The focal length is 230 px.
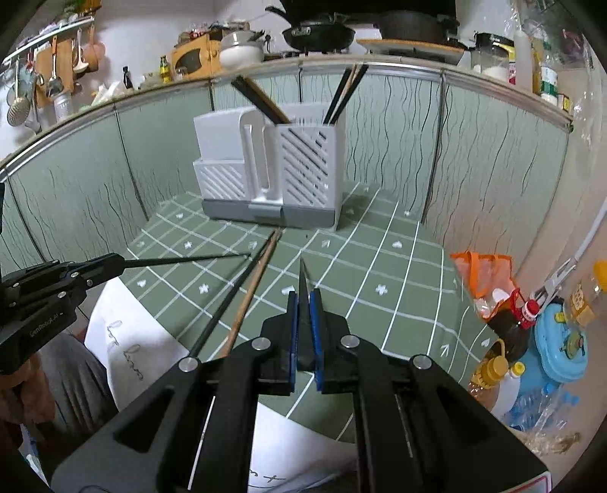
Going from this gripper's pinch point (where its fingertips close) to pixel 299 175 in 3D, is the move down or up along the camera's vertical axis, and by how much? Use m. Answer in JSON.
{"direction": "up", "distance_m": 0.128}

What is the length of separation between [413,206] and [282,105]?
549 mm

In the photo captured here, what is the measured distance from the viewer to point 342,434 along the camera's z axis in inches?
5.60

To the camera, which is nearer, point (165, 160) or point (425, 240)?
point (425, 240)

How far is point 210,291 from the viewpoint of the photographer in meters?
0.271

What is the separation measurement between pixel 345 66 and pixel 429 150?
0.353 metres

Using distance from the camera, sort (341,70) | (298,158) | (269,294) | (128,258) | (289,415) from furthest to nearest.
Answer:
(341,70) → (128,258) → (298,158) → (269,294) → (289,415)

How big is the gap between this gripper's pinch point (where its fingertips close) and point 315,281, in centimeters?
15.1

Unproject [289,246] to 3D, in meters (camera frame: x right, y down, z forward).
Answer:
(-0.017, 0.006, 0.335)

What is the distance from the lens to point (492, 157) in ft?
1.486

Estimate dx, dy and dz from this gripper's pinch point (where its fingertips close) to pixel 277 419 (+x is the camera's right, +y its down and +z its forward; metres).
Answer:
(-0.021, 0.114, 0.025)

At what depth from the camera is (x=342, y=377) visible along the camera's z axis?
6.7cm

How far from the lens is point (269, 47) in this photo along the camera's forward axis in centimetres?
107.5

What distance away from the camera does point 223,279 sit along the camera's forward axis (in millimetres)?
287

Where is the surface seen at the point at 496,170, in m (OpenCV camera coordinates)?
(0.552, -0.204, 0.464)

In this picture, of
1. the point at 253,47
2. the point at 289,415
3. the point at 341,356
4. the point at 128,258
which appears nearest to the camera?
the point at 341,356

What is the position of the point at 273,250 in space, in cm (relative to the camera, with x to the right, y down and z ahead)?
(-3.9, 1.2, 32.8)

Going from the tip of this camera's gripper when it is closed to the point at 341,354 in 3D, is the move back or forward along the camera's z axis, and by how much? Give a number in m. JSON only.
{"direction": "back", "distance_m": 0.053}

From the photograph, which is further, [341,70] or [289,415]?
[341,70]

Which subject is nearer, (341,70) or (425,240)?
(425,240)

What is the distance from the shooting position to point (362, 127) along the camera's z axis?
63.8 cm

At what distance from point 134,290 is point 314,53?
1138 mm

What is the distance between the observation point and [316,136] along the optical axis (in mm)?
269

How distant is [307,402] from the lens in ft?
0.550

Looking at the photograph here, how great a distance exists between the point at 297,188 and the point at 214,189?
146 mm

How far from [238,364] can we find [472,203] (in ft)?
2.447

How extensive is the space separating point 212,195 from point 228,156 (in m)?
0.075
